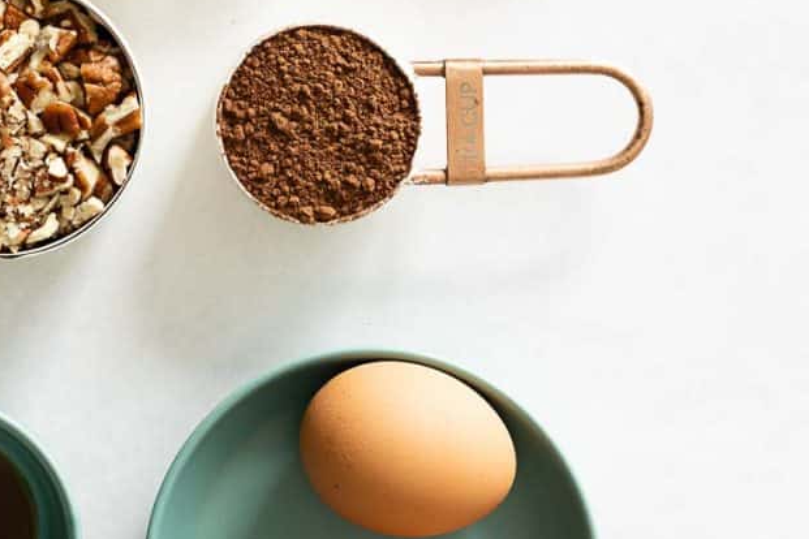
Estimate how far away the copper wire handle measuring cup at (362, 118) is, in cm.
72.1
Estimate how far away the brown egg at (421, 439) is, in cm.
69.6
